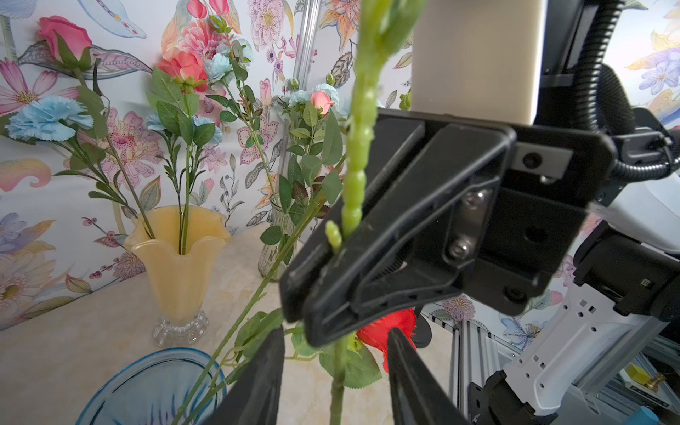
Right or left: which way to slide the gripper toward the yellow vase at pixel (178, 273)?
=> Left
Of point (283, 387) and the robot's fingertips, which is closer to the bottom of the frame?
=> Point (283, 387)
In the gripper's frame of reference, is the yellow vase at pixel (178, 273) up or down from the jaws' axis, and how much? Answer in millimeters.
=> Down: 157mm
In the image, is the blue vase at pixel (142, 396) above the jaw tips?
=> No
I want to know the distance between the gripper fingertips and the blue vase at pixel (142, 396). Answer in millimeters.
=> 235mm
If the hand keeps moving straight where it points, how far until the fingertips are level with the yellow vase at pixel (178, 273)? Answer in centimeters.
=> 21.5cm
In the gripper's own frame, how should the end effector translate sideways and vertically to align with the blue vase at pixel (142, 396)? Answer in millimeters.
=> Left: 173mm; down: 149mm
